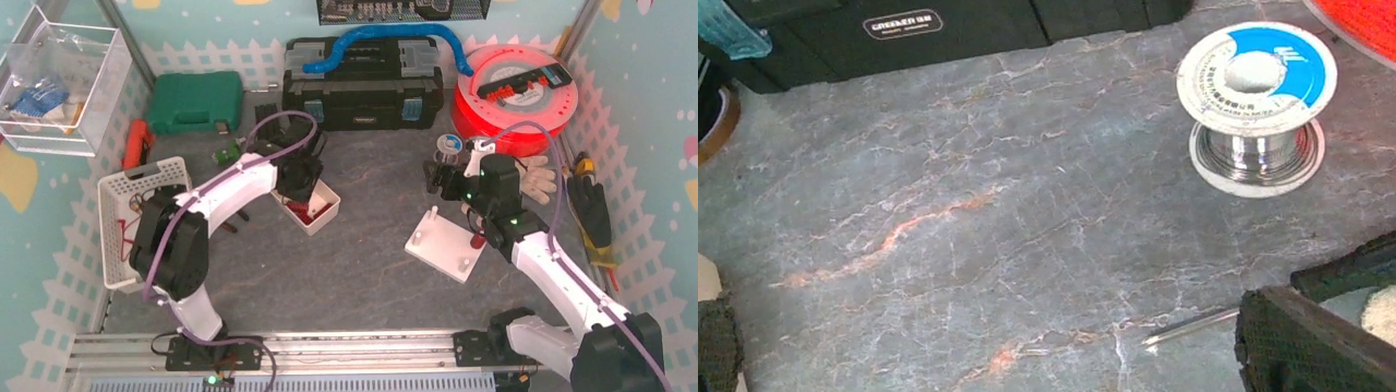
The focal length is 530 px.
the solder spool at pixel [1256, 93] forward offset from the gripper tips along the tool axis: 150 mm
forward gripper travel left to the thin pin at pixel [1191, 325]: 112 mm
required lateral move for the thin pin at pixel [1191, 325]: right
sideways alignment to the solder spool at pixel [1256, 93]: right by 124 mm
